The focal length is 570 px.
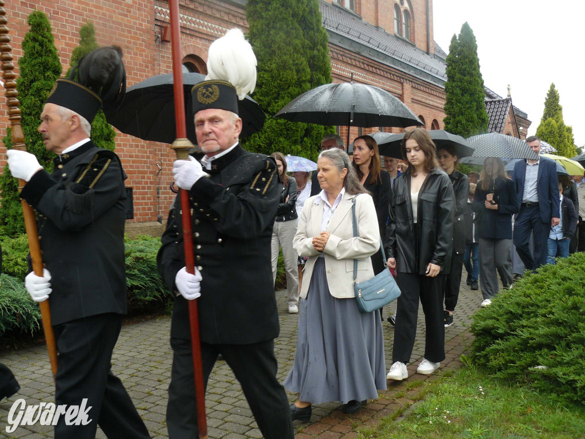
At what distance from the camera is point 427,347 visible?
519cm

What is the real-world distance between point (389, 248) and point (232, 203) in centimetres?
297

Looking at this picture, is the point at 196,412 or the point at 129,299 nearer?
the point at 196,412

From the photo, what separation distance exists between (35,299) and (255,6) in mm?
9651

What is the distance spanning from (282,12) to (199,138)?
29.9 ft

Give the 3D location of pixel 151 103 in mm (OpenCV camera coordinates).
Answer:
(-1187, -975, 4828)

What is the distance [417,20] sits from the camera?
28703mm

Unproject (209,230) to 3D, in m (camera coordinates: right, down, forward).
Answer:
(-0.41, 0.06, 2.85)

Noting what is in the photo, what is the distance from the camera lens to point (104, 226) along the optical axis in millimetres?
2947

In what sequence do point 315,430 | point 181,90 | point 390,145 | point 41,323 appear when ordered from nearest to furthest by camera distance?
1. point 181,90
2. point 315,430
3. point 41,323
4. point 390,145

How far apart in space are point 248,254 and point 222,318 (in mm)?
342

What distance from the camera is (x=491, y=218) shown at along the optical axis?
26.5ft

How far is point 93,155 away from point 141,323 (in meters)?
4.73

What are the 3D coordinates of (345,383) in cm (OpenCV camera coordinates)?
(38, 117, 407)

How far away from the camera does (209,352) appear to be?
116 inches

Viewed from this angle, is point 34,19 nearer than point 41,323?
No

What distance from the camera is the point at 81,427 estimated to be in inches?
108

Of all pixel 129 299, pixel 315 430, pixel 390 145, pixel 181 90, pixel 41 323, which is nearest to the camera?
pixel 181 90

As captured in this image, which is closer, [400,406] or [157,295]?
[400,406]

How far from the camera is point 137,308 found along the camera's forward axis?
764cm

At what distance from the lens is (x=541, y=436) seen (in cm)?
373

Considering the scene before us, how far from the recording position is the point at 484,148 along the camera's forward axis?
9.92 metres

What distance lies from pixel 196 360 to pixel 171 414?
11.5 inches
